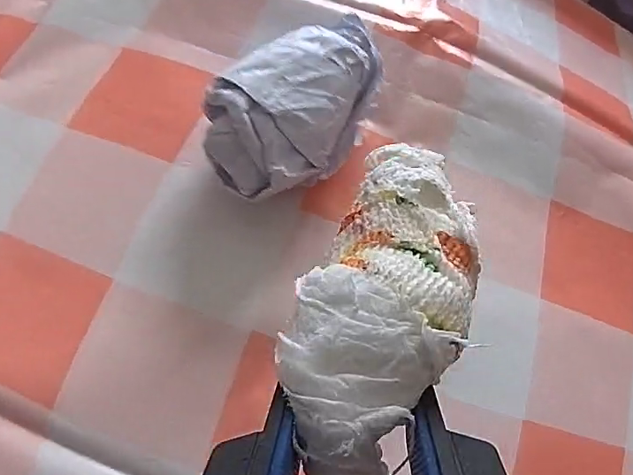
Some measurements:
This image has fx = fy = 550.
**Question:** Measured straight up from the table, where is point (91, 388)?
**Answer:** Approx. 0.0 centimetres

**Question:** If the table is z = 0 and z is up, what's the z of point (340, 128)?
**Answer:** Approx. 2.6 centimetres

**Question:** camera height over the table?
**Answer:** Approx. 19.1 centimetres

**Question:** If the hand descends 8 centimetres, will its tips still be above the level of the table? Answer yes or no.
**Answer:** No

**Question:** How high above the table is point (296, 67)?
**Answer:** Approx. 4.0 centimetres

